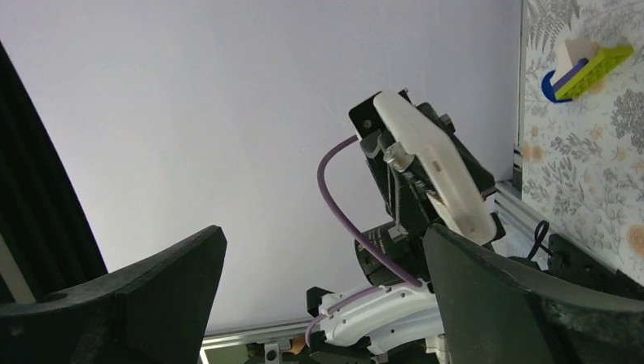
[request] Which is farther from the spot the photo was taken from, the spot at (457, 266) or the spot at (245, 255)?
[reply] The spot at (245, 255)
[request] please estimate depth for the spot at (482, 227)
(Unit: cm)
[reply] 13.8 centimetres
[request] What distance separates the spot at (145, 51) from the camera? (Unit: cm)
[reply] 65.9 centimetres
[request] Need to know if the spot at (10, 155) is further from the camera than the spot at (37, 51). Answer yes or no.
[reply] Yes
